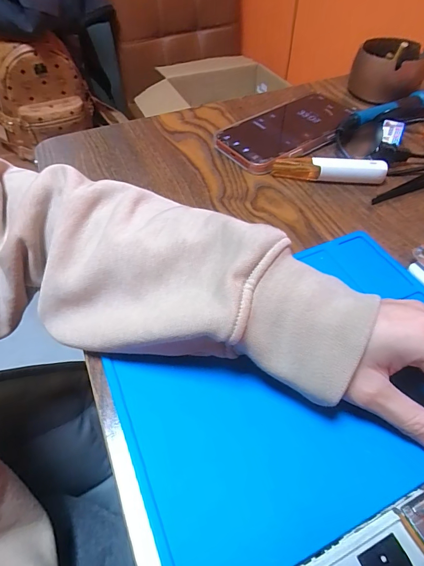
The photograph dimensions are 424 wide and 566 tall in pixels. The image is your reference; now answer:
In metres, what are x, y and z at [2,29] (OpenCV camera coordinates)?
(-0.434, -0.526, 0.729)

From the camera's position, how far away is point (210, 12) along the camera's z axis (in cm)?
109.4

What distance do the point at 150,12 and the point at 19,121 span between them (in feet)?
1.777

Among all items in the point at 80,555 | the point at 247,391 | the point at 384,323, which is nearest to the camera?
the point at 384,323

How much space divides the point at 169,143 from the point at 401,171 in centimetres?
24.5

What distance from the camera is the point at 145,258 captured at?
0.208 m

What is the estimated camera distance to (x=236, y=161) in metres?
0.364

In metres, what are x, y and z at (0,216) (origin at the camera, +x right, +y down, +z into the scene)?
(-0.146, -0.046, 0.242)

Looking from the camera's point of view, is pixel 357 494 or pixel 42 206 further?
pixel 42 206

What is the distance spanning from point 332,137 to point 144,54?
93.9cm

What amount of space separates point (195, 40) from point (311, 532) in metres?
1.285

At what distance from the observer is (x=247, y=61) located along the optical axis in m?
1.007

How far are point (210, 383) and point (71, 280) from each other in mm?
107

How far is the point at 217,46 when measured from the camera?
112.6cm

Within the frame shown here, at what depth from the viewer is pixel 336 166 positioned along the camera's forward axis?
33.4 centimetres

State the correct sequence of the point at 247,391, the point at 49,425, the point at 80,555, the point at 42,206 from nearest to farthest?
the point at 247,391 < the point at 42,206 < the point at 80,555 < the point at 49,425

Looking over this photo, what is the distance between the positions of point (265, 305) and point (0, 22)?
2.941 feet

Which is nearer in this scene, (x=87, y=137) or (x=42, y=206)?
(x=42, y=206)

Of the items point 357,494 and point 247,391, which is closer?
point 357,494

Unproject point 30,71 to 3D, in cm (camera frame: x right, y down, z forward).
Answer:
(-40.1, -46.8, 77.7)

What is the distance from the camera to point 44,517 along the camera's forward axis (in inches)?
12.05

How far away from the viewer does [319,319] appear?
0.181 meters

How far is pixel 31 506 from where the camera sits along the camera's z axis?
294mm
